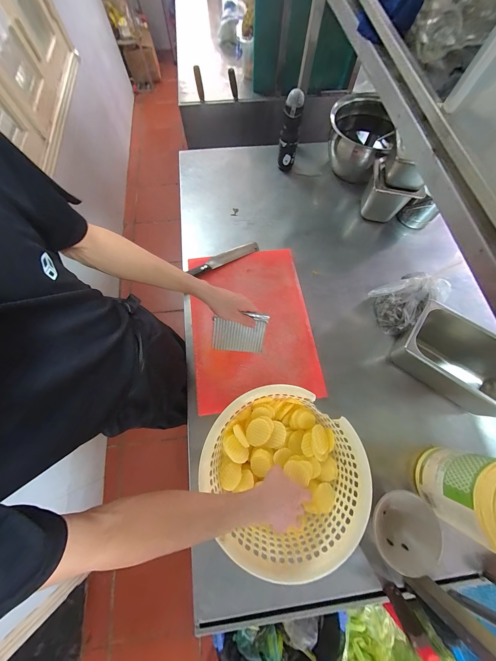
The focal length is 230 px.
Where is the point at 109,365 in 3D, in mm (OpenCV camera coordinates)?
(-210, 53, 342)

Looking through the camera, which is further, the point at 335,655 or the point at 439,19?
the point at 335,655

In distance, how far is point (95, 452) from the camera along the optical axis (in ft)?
4.221

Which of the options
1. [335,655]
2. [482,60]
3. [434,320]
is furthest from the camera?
[335,655]

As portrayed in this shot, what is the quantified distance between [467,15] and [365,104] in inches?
22.52

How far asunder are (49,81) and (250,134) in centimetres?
112.4

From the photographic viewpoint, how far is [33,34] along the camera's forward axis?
44.05 inches

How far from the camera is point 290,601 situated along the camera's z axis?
0.495 metres

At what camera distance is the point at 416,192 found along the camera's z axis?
709mm

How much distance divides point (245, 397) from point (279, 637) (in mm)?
971

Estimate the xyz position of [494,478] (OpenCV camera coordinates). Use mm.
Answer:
(462, 278, 422)

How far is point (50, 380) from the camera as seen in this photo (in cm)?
24.8

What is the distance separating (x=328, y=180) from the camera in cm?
93.7

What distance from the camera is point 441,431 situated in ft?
2.113

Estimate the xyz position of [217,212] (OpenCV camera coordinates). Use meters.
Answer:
(-0.117, -0.451, 0.862)

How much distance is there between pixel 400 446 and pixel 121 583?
5.471ft

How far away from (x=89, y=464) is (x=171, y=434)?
0.446 metres

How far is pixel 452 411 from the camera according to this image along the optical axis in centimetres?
65.0

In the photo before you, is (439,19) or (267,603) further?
(267,603)

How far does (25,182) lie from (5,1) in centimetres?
165.3

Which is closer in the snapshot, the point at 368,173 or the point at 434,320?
the point at 434,320

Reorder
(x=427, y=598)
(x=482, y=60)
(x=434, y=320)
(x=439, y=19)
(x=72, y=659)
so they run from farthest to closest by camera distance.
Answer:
(x=72, y=659) > (x=434, y=320) > (x=427, y=598) > (x=439, y=19) > (x=482, y=60)

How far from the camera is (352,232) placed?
3.118 ft
